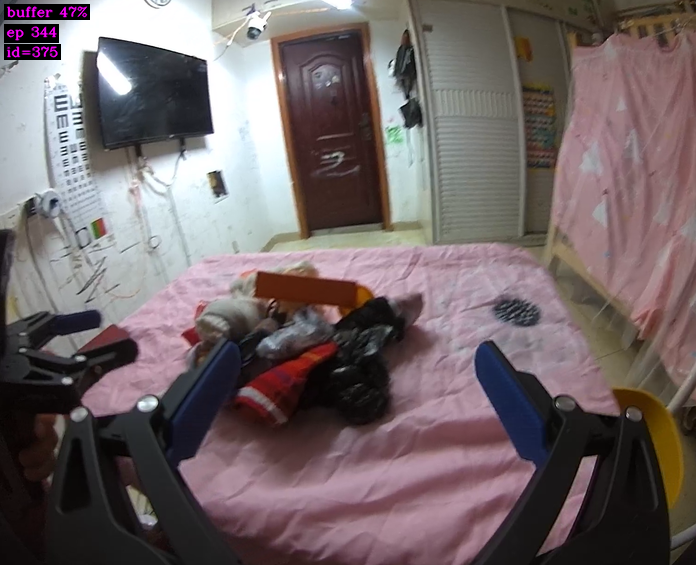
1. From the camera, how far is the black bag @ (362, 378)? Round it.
0.2 meters
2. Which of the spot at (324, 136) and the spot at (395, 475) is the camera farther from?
The spot at (324, 136)
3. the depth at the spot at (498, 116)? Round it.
1.6 meters
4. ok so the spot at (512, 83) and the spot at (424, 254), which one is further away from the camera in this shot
The spot at (512, 83)
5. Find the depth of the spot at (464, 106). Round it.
1.6 meters
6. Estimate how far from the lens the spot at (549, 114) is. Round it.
1.5 meters
